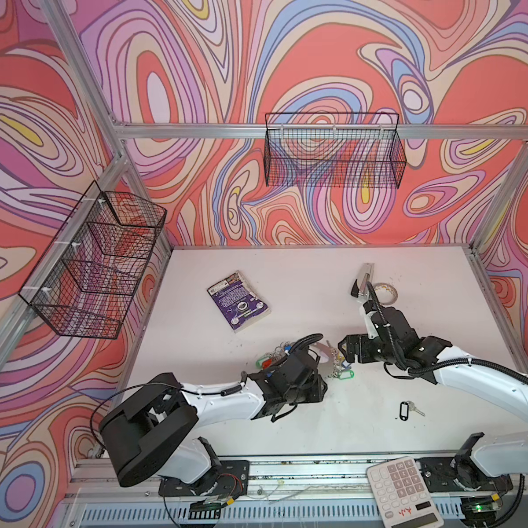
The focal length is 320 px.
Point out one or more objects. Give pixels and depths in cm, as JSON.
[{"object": "key with black tag", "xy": [405, 407], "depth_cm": 85.6}]
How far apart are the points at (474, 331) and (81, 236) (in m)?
1.111
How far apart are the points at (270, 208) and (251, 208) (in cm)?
6.6
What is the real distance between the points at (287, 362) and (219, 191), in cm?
68.2
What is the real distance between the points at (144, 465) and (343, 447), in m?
0.511
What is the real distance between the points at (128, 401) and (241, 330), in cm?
54.1
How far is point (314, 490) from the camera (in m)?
0.737
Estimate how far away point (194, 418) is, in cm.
44.3
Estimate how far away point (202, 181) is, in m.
1.062
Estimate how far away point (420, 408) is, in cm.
85.0
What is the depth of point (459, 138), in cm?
98.5
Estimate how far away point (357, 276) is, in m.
1.143
